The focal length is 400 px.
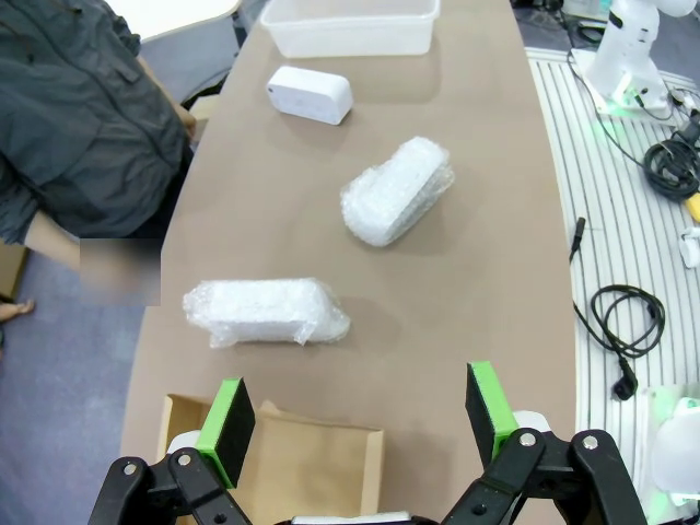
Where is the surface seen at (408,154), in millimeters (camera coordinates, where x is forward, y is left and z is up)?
(482, -71, 143)

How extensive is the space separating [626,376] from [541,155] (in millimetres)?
372

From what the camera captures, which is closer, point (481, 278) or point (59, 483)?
point (481, 278)

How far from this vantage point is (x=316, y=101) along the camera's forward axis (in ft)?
1.92

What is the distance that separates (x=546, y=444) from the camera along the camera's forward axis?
0.293 feet

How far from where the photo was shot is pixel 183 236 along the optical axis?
0.58 m

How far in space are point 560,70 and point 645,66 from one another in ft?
0.74

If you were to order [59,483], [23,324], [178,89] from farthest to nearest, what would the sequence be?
1. [178,89]
2. [23,324]
3. [59,483]

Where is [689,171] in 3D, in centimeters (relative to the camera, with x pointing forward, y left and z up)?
(61.2, -72.5, 20.9)

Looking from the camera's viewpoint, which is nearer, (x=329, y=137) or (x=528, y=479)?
(x=528, y=479)

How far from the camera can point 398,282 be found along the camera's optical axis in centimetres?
50.6

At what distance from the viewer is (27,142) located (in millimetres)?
465

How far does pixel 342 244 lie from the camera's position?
1.766 ft

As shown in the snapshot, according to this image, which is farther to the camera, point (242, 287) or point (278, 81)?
point (278, 81)

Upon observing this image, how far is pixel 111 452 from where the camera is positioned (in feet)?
4.47

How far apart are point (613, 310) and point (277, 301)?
1.777ft

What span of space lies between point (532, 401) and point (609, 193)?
48.2cm

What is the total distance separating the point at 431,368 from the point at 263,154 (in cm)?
42.3

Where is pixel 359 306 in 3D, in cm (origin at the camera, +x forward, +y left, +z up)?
(50.1, -0.9, -4.9)

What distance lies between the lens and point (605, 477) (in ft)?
0.23

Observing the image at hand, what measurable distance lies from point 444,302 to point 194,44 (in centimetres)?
273.6

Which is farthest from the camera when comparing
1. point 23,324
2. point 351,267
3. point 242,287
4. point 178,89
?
point 178,89

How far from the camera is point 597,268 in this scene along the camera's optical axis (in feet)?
1.98
